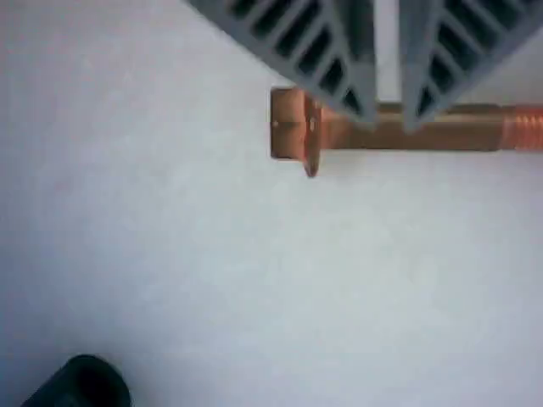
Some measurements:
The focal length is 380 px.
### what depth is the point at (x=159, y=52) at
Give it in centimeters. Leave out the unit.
23.6

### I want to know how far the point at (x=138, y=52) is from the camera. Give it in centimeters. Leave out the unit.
23.5

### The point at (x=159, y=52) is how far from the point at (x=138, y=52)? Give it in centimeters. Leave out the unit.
1.3

